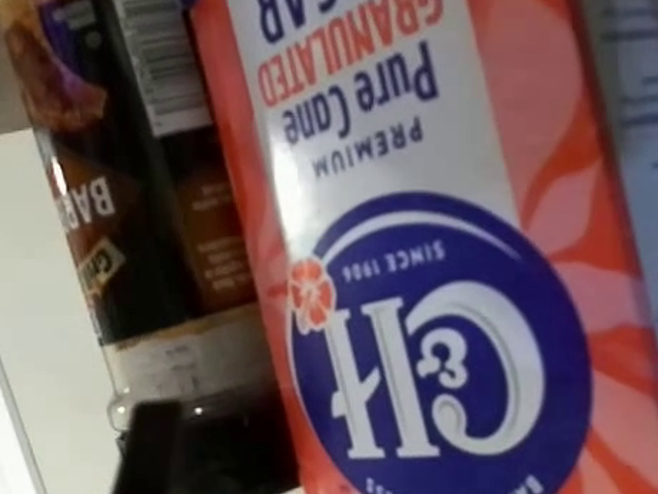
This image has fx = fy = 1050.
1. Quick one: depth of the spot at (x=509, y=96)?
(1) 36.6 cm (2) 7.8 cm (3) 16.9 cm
(3)
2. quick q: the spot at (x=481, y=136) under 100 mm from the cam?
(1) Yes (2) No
(2)
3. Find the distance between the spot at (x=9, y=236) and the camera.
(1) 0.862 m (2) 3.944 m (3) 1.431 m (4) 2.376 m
(3)
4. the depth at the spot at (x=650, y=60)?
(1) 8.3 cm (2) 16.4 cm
(2)
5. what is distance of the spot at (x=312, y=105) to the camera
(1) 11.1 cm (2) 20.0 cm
(2)
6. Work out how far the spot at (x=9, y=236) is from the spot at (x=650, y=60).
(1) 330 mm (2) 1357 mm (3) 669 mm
(2)
